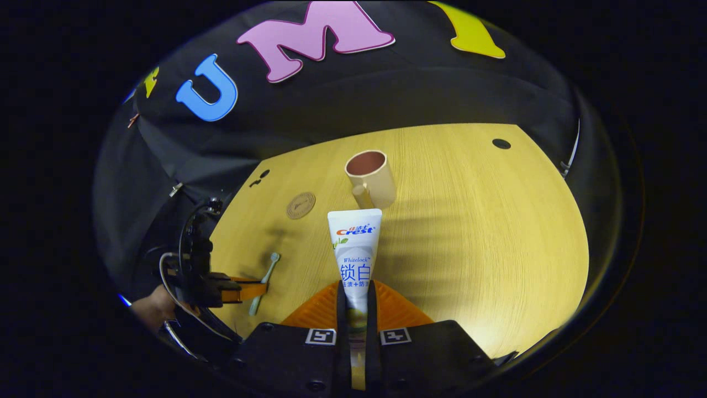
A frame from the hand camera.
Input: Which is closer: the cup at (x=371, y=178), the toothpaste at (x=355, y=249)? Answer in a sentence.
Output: In the depth comparison of the cup at (x=371, y=178) and the toothpaste at (x=355, y=249), the closer one is the toothpaste.
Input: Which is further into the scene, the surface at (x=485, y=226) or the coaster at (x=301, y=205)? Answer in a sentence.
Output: Comparing how far the surface at (x=485, y=226) and the coaster at (x=301, y=205) are from the camera, the farther is the coaster at (x=301, y=205).
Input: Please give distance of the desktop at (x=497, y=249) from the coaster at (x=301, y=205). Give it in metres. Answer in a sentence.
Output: The straight-line distance between the desktop at (x=497, y=249) and the coaster at (x=301, y=205) is 0.440 meters.
